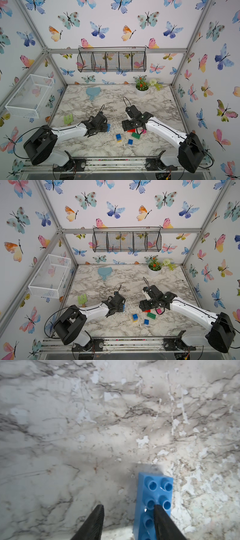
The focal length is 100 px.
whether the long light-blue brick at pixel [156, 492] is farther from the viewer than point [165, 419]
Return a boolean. False
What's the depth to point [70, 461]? Approximately 111 millimeters
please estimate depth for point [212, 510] Approximately 123 millimeters
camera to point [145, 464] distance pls Approximately 117 millimeters
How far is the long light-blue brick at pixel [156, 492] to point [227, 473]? Approximately 118 millimeters
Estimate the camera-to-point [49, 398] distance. Approximately 112 millimeters
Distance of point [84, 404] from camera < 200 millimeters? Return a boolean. True
